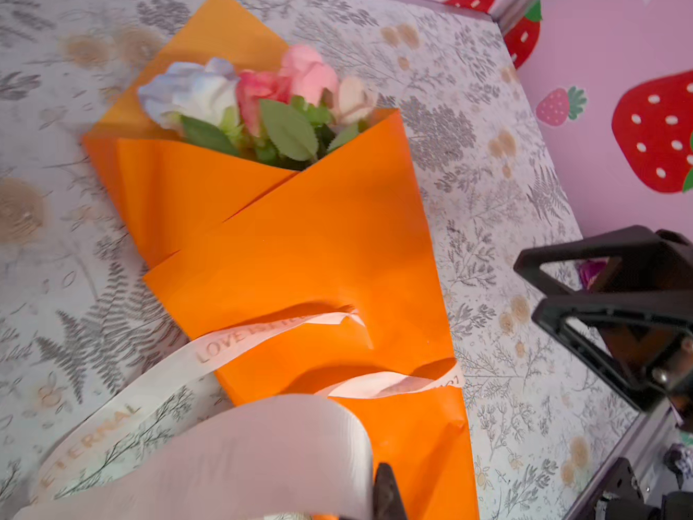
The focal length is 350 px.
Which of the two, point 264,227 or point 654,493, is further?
point 654,493

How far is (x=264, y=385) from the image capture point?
0.269 m

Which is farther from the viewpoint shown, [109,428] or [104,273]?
[104,273]

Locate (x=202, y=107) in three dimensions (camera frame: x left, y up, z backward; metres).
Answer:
(0.114, 0.112, -0.296)

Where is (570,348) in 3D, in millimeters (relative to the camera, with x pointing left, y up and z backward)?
(-118, -44, -173)

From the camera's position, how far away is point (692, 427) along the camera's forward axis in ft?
0.525

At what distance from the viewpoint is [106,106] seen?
0.311 m

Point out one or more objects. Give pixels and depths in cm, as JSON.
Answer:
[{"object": "cream ribbon", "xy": [224, 342], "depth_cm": 25.7}]

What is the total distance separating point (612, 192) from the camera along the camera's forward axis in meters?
0.612

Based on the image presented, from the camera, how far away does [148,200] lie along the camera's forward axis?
0.878ft

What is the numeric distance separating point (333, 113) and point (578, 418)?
0.506 metres

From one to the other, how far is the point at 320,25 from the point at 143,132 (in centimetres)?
25.6

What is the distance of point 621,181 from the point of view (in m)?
0.595

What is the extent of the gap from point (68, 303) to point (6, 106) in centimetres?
14.3

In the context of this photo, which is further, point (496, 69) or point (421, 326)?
point (496, 69)

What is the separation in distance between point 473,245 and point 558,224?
0.756ft

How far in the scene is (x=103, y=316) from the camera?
267mm

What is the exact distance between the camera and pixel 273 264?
0.291m
